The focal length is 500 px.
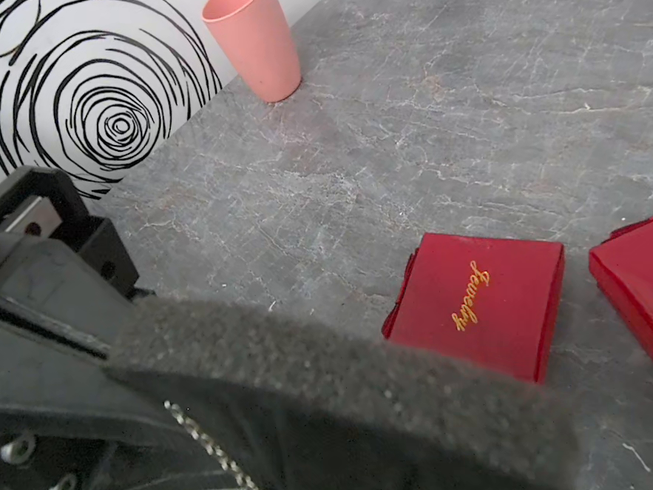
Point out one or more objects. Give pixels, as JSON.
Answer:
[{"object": "necklace", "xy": [221, 458]}]

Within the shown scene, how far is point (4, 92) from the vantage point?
58.2cm

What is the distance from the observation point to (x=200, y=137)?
0.60m

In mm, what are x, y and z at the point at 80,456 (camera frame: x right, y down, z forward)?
(-65, 52, 128)

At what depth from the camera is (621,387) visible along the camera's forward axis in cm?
26.0

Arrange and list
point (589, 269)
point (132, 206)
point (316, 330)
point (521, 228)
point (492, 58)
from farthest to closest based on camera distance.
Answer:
point (132, 206), point (492, 58), point (521, 228), point (589, 269), point (316, 330)

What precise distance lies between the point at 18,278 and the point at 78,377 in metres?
0.03

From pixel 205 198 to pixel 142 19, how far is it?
10.26 inches

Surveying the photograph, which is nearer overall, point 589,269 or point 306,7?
point 589,269

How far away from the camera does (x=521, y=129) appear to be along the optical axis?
1.308 ft

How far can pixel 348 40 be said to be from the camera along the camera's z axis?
23.23 inches

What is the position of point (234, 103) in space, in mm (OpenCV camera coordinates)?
(-112, -157, 614)

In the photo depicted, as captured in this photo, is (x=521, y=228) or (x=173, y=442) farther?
(x=521, y=228)

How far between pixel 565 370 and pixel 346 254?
0.18 metres

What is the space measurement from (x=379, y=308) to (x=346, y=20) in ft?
1.30

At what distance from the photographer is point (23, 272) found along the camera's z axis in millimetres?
118

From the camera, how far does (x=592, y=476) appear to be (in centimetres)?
24.2

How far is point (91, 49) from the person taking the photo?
61.4 cm
